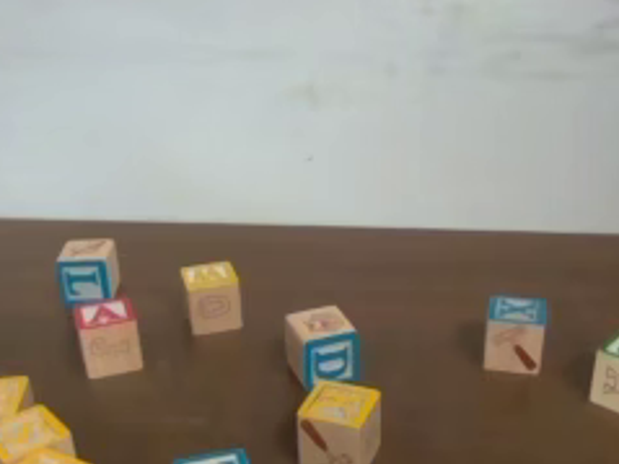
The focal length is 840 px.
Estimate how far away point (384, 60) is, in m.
0.583
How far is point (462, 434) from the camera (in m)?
0.415
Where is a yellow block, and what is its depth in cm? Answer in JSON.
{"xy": [340, 403], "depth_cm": 38.1}
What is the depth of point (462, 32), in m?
0.572
